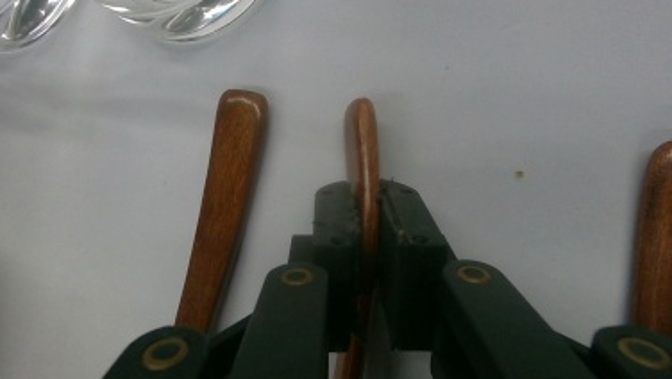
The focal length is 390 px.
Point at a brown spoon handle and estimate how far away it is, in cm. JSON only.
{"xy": [243, 104], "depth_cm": 11.6}
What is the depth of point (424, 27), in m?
0.115
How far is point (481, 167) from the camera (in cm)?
10.7
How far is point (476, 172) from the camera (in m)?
0.107
